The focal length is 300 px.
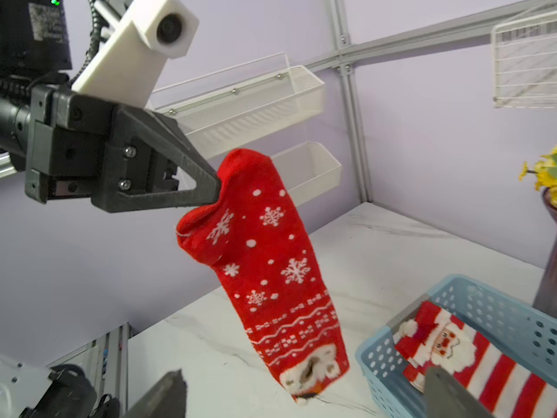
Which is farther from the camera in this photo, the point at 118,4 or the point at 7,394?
the point at 7,394

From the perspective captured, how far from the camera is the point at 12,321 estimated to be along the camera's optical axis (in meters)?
0.64

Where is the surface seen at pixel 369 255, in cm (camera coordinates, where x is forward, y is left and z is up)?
(67.2, -21.2, -9.9)

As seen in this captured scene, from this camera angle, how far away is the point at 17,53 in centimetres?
21.5

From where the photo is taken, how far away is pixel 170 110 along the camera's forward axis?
2.063 ft

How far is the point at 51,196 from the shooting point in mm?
197

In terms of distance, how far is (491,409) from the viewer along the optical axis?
0.985 ft

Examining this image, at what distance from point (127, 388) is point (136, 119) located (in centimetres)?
55.0

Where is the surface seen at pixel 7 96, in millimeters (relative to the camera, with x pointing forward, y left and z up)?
(222, 187, 73)

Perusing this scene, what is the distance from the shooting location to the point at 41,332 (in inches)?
26.30

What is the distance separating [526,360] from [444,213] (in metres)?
0.36

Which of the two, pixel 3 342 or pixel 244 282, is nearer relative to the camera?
pixel 244 282

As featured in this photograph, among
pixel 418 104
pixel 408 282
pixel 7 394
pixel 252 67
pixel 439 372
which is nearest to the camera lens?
pixel 439 372

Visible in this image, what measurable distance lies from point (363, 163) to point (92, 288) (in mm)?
747

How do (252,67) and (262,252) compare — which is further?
(252,67)

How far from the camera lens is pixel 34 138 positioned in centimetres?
18.3

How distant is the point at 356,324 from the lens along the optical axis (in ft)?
1.70

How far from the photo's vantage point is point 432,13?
1.724 feet

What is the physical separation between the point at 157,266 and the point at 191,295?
0.12 m

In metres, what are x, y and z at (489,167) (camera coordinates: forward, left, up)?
(0.537, -0.402, 0.073)

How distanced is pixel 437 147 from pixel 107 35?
0.63 metres

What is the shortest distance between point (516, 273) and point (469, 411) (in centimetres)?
57.9

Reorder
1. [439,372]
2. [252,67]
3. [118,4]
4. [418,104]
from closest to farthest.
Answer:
1. [439,372]
2. [118,4]
3. [418,104]
4. [252,67]
